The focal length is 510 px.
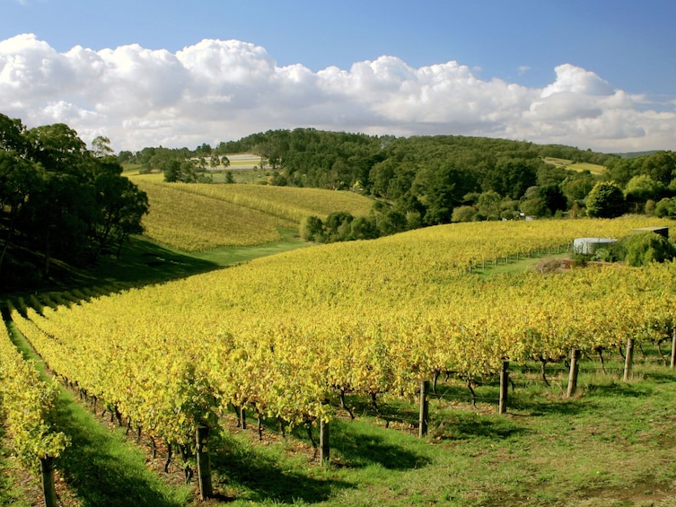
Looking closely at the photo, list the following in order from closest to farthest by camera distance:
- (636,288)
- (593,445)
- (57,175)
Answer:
(593,445)
(636,288)
(57,175)

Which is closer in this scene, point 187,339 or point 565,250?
point 187,339

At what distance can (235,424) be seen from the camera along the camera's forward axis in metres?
14.7

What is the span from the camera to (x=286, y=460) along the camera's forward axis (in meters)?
11.8

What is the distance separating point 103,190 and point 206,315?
30.9 m

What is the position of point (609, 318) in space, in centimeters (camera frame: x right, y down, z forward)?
(957, 228, 1765)

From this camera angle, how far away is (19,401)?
37.5ft

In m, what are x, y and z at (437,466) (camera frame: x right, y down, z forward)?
(2.14, 4.56, 10.82)

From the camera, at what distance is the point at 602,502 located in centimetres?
827

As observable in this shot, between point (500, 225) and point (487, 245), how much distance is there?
18252 mm

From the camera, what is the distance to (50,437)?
9.78m

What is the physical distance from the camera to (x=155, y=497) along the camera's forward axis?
10.4 metres

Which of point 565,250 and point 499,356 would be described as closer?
point 499,356

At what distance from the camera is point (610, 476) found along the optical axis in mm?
9215

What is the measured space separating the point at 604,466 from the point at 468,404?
530 cm

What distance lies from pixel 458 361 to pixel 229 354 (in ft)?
25.4

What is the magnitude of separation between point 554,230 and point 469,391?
45.9 metres

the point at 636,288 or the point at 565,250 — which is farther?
the point at 565,250

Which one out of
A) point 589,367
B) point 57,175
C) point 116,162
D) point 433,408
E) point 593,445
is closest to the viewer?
point 593,445

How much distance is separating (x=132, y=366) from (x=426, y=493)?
8.75 meters

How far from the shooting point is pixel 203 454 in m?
10.3

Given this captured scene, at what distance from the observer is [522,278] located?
33884mm

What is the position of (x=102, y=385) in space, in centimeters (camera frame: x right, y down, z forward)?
(-641, 360, 1404)
